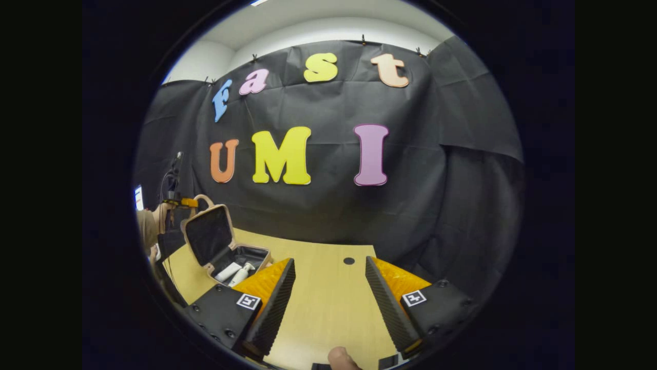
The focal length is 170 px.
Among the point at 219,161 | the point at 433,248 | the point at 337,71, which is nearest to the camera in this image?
the point at 337,71

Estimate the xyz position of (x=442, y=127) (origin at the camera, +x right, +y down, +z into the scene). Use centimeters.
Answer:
(60.5, -37.3, 66.1)

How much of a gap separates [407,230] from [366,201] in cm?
30.7

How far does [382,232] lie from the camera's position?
0.79 m

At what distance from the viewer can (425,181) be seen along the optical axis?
28.67 inches

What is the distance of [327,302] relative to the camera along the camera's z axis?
0.43 metres

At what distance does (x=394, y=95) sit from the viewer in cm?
64.2

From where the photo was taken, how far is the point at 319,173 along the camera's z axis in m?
0.75

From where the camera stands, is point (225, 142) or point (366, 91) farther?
point (225, 142)

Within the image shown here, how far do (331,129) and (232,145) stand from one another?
0.63m

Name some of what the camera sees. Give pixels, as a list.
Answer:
- small beige suitcase (224,245)
- wooden table (328,313)

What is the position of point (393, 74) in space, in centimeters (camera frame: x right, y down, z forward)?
(34.4, -70.5, 62.3)

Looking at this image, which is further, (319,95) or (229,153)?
(229,153)

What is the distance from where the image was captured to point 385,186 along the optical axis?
2.415 ft

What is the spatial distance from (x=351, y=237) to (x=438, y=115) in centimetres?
91.9

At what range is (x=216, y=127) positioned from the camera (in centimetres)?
84.6

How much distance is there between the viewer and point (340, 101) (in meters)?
0.69

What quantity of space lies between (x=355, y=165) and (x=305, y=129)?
0.31 meters
